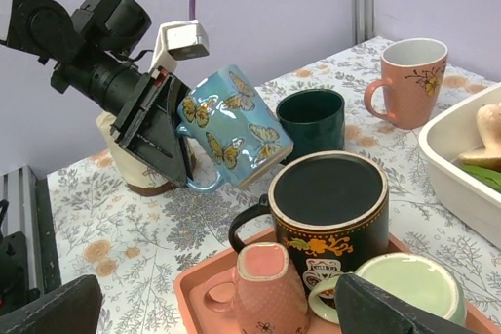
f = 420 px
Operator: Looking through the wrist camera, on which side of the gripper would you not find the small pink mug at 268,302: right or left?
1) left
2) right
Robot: 1
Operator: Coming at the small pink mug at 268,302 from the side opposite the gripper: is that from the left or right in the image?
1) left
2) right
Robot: 2
